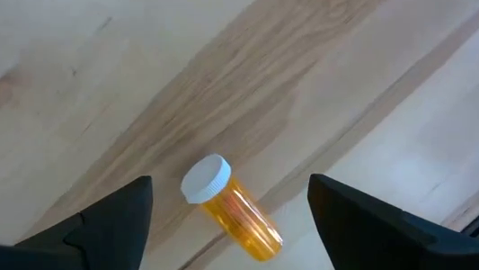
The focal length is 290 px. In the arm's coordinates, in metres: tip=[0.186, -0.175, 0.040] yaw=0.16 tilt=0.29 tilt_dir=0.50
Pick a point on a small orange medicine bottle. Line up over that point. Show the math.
Small orange medicine bottle: pixel (212, 189)
Going straight down, the gripper lands at: (198, 151)
Error right in the image ≈ 0.001 m
Error up in the image ≈ -0.012 m
Image right, in the arm's axes = (cos(yaw), sin(yaw)) = (cos(0.16), sin(0.16)) = (0.987, 0.159)
Image up, in the arm's axes = (-sin(yaw), cos(yaw)) = (-0.159, 0.987)
Move = error right · image right + error up · image up = 0.001 · (0.987, 0.159) + (-0.012) · (-0.159, 0.987) = (0.003, -0.012) m
New position = tip + move = (0.186, -0.175) + (0.003, -0.012) = (0.189, -0.187) m
Distance to move = √(0.003² + (-0.012)²) = 0.012 m
Already lined up (within 0.02 m)? 0.012 < 0.02, so yes
